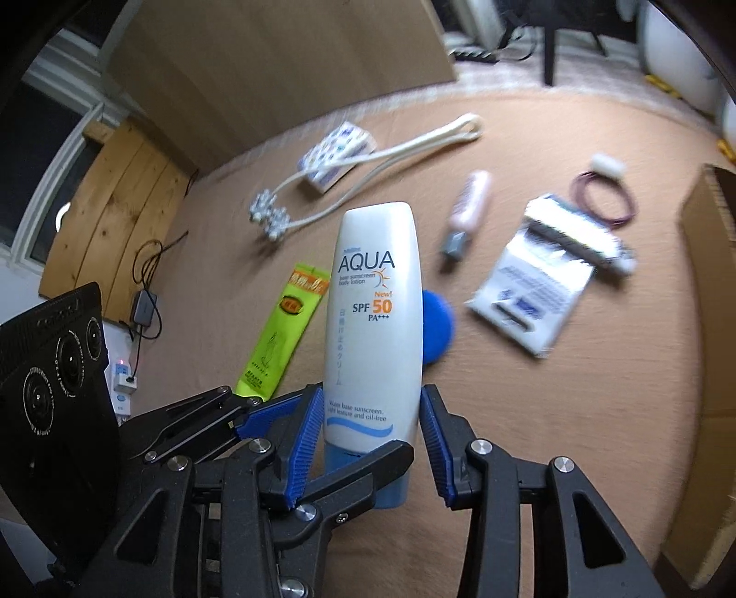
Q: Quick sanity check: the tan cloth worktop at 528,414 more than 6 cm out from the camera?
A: Yes.
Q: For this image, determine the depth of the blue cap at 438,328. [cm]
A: Around 17.2 cm.
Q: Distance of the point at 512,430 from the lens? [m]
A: Around 0.145 m.
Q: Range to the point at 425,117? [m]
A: Around 0.247 m.
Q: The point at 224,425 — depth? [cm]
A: Around 12.7 cm.
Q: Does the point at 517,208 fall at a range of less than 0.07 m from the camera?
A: No.
